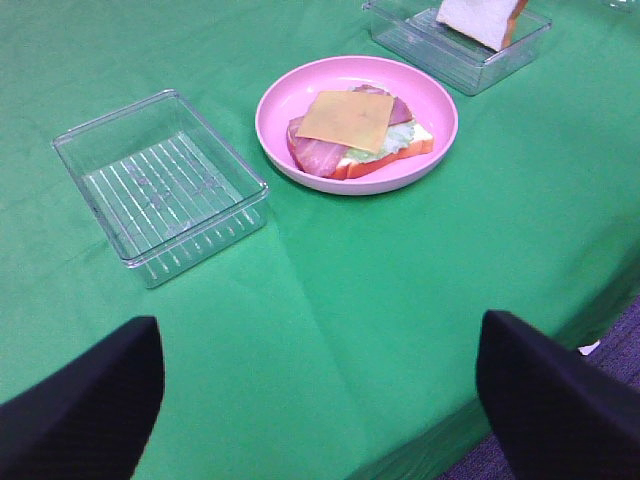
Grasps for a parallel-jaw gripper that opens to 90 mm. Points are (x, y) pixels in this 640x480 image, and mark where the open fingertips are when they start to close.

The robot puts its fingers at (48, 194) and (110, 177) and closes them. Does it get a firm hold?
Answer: Yes

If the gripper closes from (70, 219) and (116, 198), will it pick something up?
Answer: Yes

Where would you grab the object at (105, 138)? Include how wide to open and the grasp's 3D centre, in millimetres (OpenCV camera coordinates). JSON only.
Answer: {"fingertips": [[201, 174], [245, 145]], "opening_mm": 56, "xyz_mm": [-95, -59, 497]}

